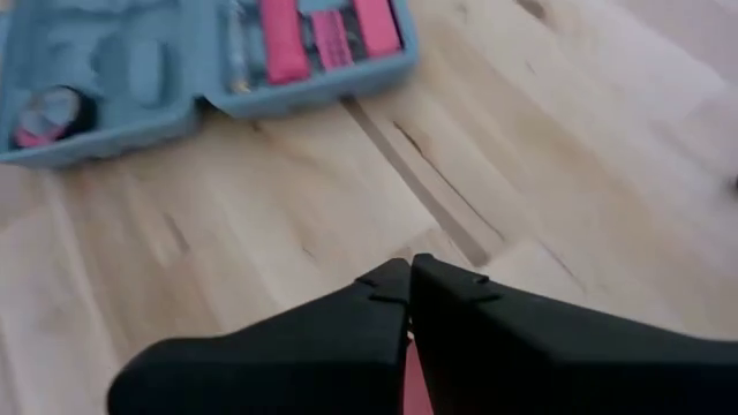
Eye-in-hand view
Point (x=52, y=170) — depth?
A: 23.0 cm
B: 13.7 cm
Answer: A
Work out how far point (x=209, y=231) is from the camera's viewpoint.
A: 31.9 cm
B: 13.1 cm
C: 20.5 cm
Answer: C
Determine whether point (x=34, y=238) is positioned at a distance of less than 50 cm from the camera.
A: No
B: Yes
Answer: B
